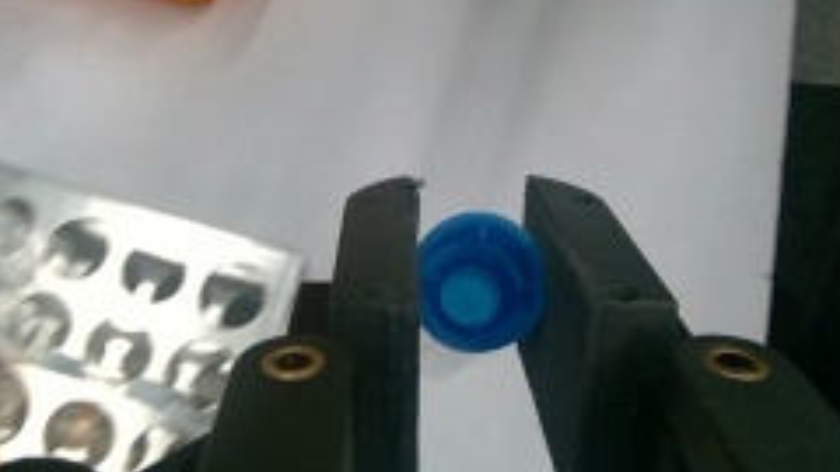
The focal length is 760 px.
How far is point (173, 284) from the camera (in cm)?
21.1
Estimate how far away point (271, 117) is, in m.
0.316
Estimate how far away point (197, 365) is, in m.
0.203
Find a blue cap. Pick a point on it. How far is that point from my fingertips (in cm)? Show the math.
Where the fingertips would meet: at (464, 242), depth ~ 11.4 cm
Blue cap: at (481, 281), depth ~ 9.1 cm
Ahead = object depth - fingertip depth = 9.1 - 11.4 = -2.3 cm
Right of the fingertips ~ 0.0 cm
Down from the fingertips ~ 0.3 cm
Straight-line distance = sqrt(ahead**2 + right**2 + down**2) = sqrt((-2.3)**2 + 0.0**2 + 0.3**2) = 2.3 cm
